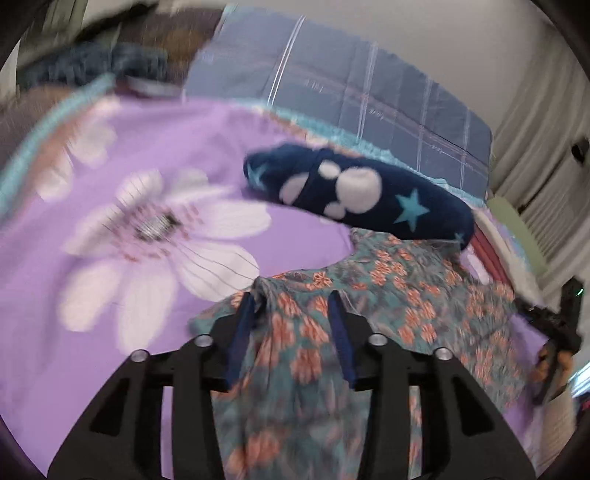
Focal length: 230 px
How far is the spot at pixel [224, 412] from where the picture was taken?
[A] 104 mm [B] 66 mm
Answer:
A
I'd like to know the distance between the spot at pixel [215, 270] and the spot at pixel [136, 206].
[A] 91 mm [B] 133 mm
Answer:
B
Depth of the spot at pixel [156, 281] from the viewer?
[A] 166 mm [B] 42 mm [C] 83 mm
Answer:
A
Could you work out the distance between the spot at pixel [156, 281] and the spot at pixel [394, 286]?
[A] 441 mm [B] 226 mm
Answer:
B
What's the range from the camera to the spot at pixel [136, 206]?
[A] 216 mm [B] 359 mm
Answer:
A
